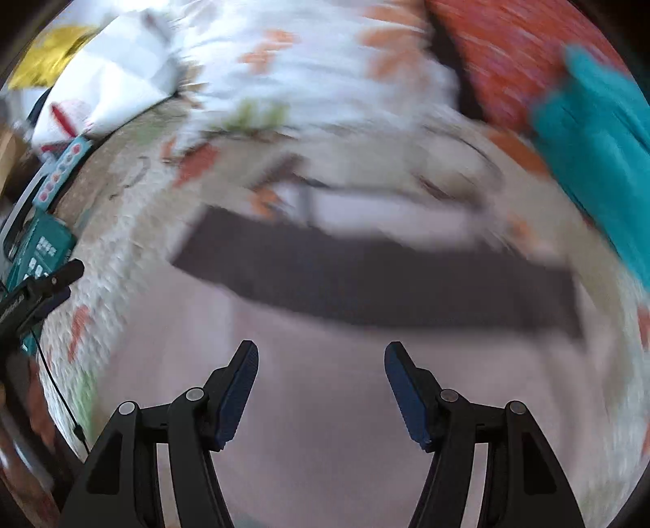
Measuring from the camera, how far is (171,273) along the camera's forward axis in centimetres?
23.4

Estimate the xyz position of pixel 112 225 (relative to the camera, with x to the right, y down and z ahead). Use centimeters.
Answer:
(-33.6, -8.7, 29.1)

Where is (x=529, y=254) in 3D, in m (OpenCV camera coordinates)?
(0.180, -0.022, 0.160)

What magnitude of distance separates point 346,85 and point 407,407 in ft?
1.017

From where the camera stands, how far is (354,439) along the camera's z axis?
0.425 ft

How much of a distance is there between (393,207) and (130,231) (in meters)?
0.341

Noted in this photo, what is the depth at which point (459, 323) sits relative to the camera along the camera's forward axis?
0.148 metres

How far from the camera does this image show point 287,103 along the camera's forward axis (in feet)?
0.847

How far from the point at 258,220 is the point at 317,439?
0.626 ft

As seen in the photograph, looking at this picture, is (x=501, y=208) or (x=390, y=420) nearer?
(x=390, y=420)

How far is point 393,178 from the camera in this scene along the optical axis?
0.721 ft

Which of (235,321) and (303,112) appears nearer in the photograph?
(235,321)

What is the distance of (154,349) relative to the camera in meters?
0.196

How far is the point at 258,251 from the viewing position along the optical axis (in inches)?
8.19

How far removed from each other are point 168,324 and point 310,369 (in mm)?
151

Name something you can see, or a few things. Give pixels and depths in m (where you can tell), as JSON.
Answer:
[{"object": "small pale pink garment", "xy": [325, 398], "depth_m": 0.145}, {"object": "dark brown band", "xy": [365, 276]}]

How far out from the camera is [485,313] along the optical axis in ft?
0.484

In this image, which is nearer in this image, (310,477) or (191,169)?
(310,477)
